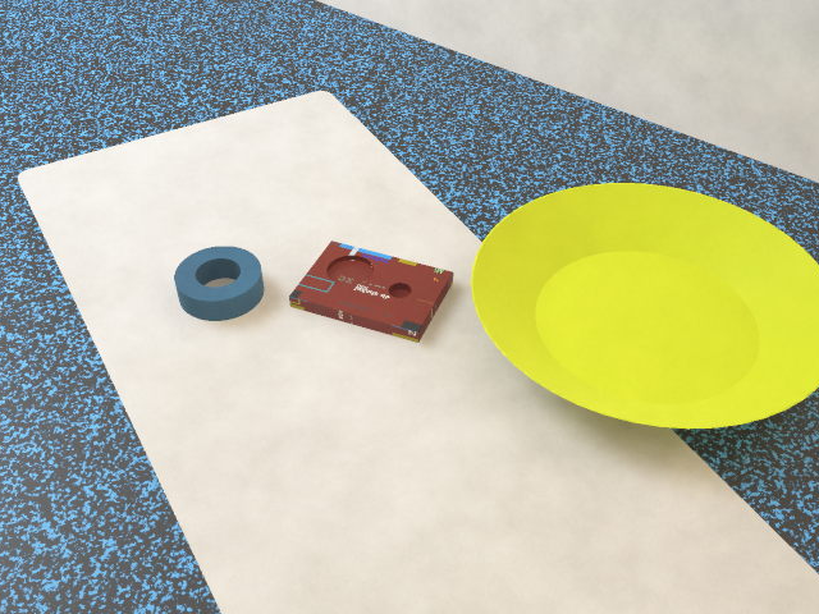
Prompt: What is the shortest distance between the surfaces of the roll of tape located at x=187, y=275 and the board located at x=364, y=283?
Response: About 2 cm

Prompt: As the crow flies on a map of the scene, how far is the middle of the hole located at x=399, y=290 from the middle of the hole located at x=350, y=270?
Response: About 4 cm

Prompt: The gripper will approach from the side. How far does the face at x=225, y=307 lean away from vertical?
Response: About 0 degrees

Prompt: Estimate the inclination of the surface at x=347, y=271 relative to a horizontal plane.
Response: About 0 degrees

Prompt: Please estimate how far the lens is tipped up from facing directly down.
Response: About 48 degrees

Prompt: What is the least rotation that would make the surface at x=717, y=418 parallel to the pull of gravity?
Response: About 55 degrees

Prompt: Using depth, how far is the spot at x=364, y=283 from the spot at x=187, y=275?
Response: About 13 cm

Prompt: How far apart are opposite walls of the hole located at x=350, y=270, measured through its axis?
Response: About 3 cm

